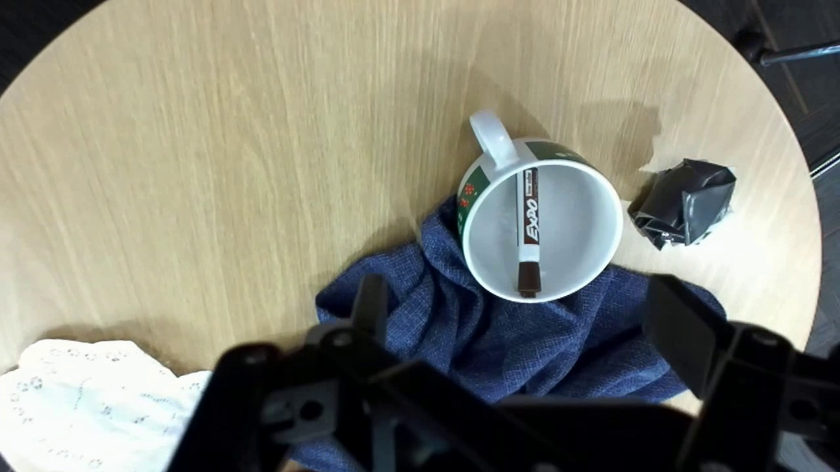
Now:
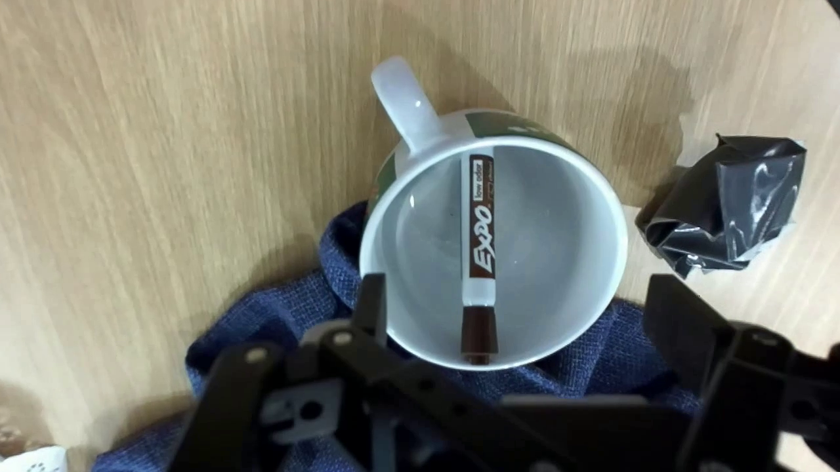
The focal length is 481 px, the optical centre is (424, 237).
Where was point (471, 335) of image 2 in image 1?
[524, 278]
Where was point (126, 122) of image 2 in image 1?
[298, 142]
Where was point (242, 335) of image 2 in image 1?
[353, 288]
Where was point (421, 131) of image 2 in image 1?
[505, 156]
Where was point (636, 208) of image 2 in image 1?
[628, 202]
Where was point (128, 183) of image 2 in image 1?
[292, 182]
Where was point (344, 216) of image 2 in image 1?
[444, 205]
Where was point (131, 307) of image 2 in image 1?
[279, 267]
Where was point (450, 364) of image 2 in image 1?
[510, 298]
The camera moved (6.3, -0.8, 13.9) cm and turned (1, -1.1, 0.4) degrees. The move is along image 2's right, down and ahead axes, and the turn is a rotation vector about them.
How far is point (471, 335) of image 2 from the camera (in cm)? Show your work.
Same point in image 1: (524, 278)
Lens distortion: small
Without the rotation = (524, 278) rotated by (-1, 1.1, -0.4) degrees = (534, 286)
Parallax in x = 534 - 471 = 63 px
Pixels from centre = 534 - 424 = 110 px
Depth = (focal length * move right - pixels from centre * move ahead) / parallax = (481 * 6.3 - 110 * 13.9) / 63 = (3030.3 - 1529) / 63 = 1501.3 / 63 = 23.8 cm
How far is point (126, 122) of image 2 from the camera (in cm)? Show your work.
Same point in image 1: (298, 142)
Lens distortion: small
Without the rotation = (298, 142) rotated by (-1, 1.1, -0.4) degrees = (308, 152)
Parallax in x = 308 - 126 = 182 px
Pixels from centre = 308 - 424 = -116 px
Depth = (focal length * move right - pixels from centre * move ahead) / parallax = (481 * 6.3 - (-116) * 13.9) / 182 = (3030.3 - (-1612.4)) / 182 = 4642.7 / 182 = 25.5 cm
